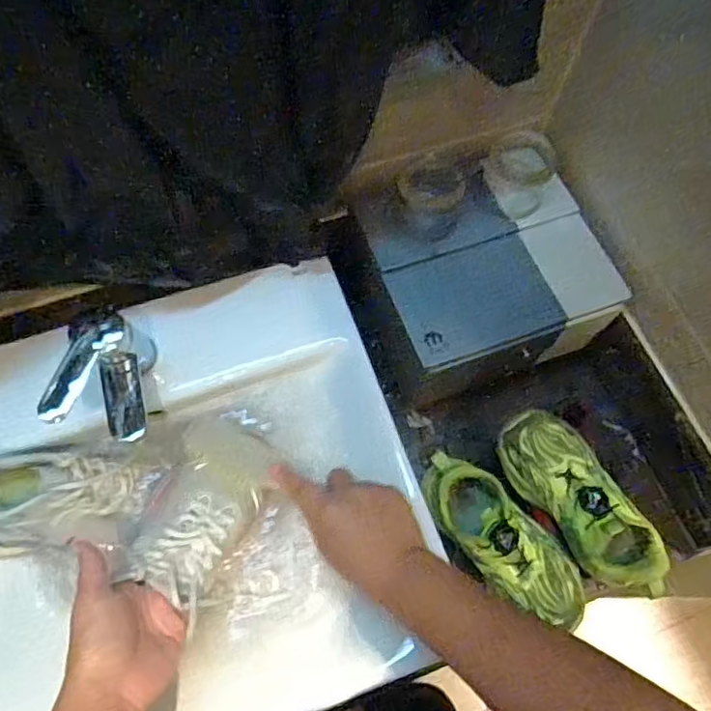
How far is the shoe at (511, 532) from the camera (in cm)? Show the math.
Edges: (429, 465), (581, 621)
Real size across the view ≈ 24.1 cm
Size in the image = √((581 - 429)² + (621 - 465)²) = 218 px
Focal length ≈ 560 px
Distance = focal length × real size / size in the image = 560 × 24.1 / 218 = 61.9 cm
